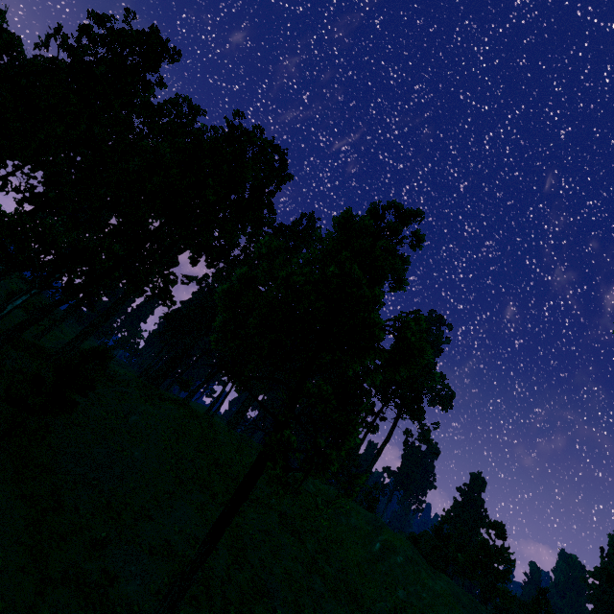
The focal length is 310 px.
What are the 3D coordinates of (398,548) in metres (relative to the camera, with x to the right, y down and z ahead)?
(9.69, 25.52, 32.47)

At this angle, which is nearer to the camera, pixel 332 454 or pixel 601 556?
pixel 332 454

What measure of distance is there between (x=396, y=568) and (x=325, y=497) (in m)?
9.26

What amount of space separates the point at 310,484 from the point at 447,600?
16.0m

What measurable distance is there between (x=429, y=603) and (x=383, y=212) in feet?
111

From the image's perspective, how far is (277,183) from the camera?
42.8 meters

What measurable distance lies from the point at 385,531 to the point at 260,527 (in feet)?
58.7

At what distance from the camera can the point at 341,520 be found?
33.8 metres

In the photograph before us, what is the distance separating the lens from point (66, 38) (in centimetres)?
2212

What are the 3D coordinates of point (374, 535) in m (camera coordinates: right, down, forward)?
(7.38, 24.97, 33.50)

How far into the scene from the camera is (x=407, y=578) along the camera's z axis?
1153 inches

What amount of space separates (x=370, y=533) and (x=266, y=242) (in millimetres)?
36595

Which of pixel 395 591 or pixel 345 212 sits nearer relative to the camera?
pixel 345 212

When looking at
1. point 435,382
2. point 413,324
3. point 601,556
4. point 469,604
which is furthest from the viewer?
point 601,556

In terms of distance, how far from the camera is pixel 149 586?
14.6 metres

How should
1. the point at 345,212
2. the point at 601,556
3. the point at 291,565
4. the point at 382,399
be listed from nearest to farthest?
the point at 345,212 → the point at 291,565 → the point at 382,399 → the point at 601,556

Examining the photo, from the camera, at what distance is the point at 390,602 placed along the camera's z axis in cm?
2622

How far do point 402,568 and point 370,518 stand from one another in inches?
248

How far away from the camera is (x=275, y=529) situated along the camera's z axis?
2538cm

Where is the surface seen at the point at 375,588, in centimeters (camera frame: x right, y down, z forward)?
(611, 2507, 2733)

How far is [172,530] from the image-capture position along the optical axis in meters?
18.3

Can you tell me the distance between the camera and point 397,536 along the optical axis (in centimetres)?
3431

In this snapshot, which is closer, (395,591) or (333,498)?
(395,591)
